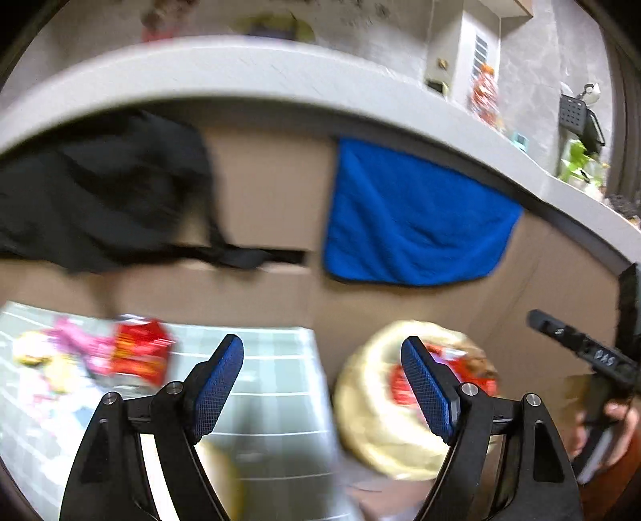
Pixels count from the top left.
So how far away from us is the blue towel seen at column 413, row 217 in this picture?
Approx. 0.275 metres.
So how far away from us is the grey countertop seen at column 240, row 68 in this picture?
Approx. 0.143 metres.
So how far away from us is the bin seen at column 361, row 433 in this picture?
Approx. 0.244 metres.
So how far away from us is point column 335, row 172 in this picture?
Approx. 0.232 metres.
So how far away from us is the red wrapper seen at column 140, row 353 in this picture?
Approx. 0.196 metres.
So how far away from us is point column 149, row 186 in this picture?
Approx. 0.184 metres.
